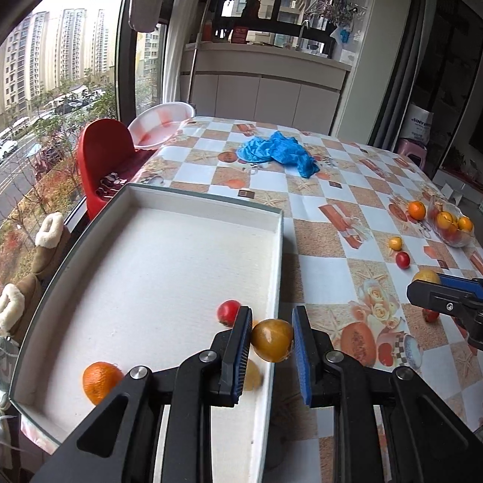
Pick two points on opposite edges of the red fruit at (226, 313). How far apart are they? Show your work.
True span ~ 2.2 cm
Edge pixels: (222, 324), (232, 299)
Span in pixels = sqrt((232 - 222)**2 + (324 - 299)**2) = 27 px
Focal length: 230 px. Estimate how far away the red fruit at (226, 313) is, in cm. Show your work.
Distance from the camera = focal length * true span / span in pixels = 230 * 2.2 / 27 = 18.7 cm
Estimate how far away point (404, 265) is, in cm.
27.9
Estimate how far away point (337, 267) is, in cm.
26.6
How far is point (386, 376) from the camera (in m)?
0.068
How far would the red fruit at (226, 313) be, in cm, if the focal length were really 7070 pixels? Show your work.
Distance from the camera = focal length * true span / span in pixels = 7070 * 2.2 / 27 = 576.1 cm
